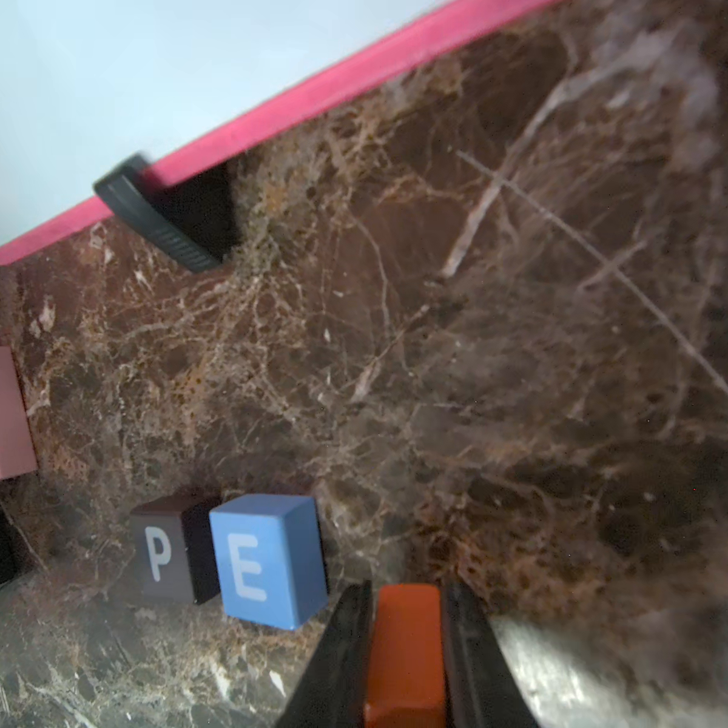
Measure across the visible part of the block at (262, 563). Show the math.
Actual size ≈ 3.1 cm
Endpoints: (219, 570), (321, 554)
Size in the image = √((321 - 219)² + (570 - 554)²) = 103 px
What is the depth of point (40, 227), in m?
0.129
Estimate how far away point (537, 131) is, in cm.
8.4
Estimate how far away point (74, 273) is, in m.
0.172
